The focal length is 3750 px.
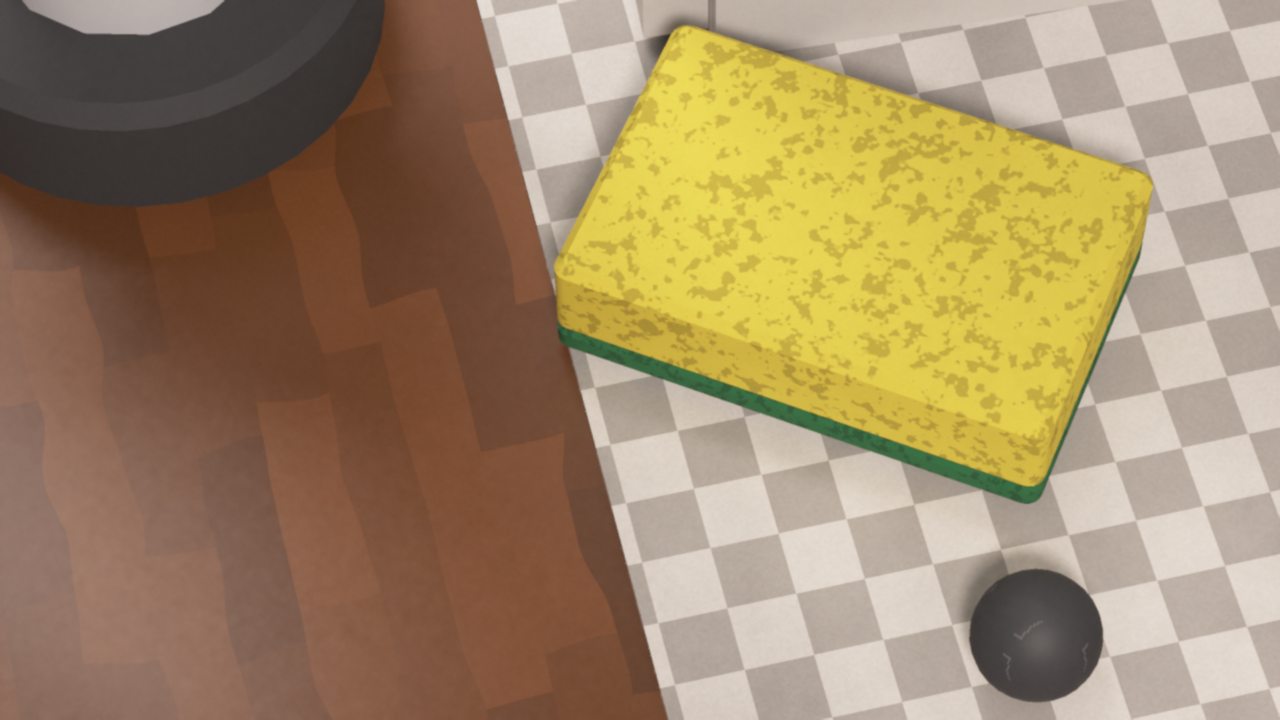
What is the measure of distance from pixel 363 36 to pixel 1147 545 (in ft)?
0.64

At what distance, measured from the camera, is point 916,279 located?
0.74m

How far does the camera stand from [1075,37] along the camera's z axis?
2.629 ft

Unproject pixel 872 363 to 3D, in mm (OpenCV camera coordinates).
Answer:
(45, 1, 726)

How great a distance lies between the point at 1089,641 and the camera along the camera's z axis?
27.63 inches

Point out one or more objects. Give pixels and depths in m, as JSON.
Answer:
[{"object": "sponge", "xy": [853, 261], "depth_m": 0.738}]

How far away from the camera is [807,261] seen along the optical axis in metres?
0.74

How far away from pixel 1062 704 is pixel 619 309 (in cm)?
11.6

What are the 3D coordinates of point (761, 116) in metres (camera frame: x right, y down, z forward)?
(0.025, -0.049, 0.757)

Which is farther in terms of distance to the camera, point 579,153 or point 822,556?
point 579,153

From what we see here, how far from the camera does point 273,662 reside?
0.73m

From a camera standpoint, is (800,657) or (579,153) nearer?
(800,657)

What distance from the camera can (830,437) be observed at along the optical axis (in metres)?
0.75

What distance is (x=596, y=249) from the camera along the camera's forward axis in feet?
2.43

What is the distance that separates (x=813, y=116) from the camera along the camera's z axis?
757 millimetres

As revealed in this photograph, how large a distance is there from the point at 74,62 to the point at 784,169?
0.15 meters

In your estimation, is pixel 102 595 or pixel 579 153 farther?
pixel 579 153

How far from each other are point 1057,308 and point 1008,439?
0.096ft
